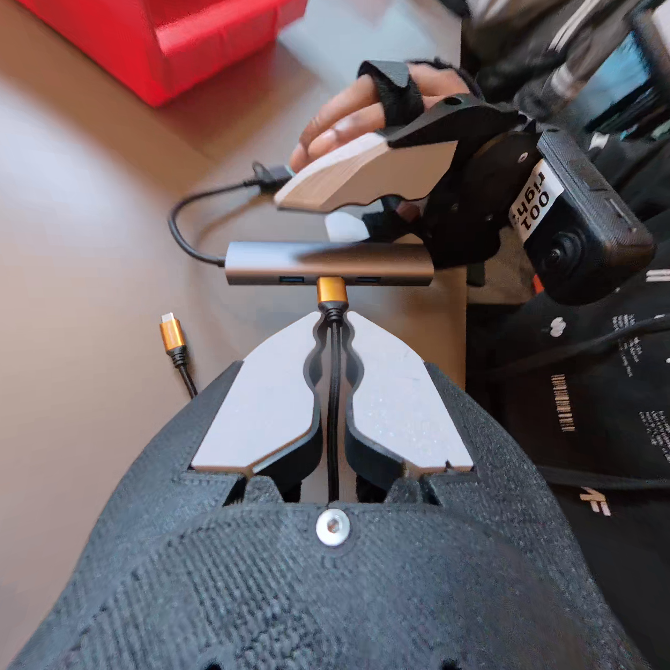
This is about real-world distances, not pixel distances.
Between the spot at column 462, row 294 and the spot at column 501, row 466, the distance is 29.7 centimeters.
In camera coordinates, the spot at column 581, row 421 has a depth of 23.0 centimeters.
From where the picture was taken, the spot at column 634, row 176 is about 29.4 centimeters away.
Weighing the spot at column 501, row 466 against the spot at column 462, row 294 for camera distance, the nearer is the spot at column 501, row 466.
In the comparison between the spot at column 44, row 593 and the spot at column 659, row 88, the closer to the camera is the spot at column 44, row 593.
